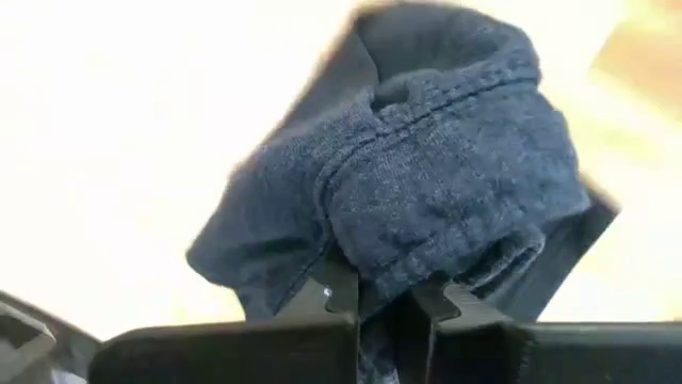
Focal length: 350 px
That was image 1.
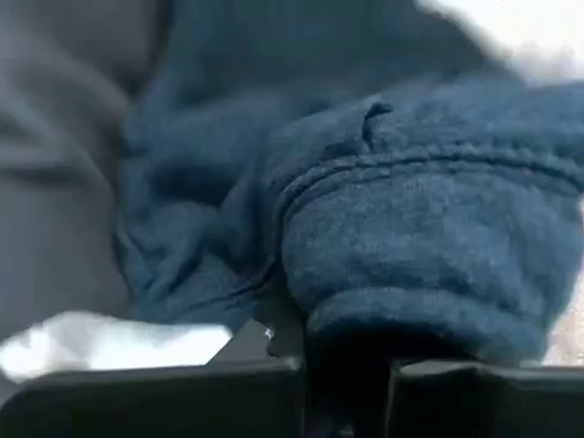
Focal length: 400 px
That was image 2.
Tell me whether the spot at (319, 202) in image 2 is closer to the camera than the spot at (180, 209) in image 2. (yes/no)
Yes.
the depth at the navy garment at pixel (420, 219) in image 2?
93 mm.
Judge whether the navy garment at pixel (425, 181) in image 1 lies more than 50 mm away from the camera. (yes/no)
Yes.
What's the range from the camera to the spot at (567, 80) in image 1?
198 mm.
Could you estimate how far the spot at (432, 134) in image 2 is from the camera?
102 mm.
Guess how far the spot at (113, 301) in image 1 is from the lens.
232 mm.
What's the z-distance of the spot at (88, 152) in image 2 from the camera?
164 mm.
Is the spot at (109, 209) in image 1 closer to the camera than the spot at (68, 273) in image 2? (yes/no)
No.
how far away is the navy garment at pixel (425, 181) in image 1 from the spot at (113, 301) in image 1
237 mm.
